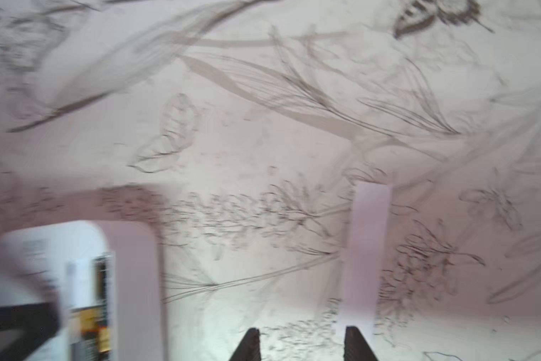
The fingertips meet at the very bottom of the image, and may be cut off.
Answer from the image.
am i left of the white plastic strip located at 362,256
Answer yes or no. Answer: yes
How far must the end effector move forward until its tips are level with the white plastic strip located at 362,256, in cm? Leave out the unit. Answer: 6.7
